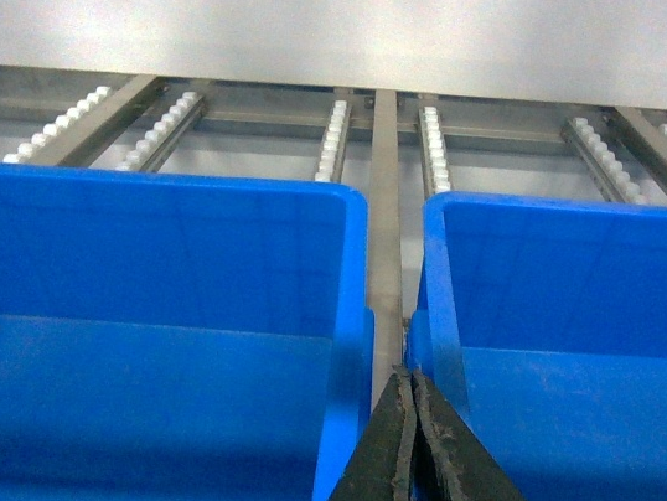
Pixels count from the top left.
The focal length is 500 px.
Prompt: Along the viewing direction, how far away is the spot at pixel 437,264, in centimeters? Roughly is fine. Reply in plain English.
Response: The distance from the camera to the spot at pixel 437,264 is 30 cm.

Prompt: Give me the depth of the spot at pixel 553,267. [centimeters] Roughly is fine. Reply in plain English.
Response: Looking through the camera, the spot at pixel 553,267 is about 39 cm away.

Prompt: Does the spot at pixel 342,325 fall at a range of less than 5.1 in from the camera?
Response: no

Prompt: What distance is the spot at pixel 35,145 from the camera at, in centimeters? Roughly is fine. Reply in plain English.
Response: The estimated depth of the spot at pixel 35,145 from the camera is 80 cm.

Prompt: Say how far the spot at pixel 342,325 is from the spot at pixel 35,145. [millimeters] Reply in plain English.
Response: Taking depth into account, the spot at pixel 342,325 and the spot at pixel 35,145 are 732 mm apart.

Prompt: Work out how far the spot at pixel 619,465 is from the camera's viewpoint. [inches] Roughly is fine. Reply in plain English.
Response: From where the picture was taken, the spot at pixel 619,465 is about 15 in away.

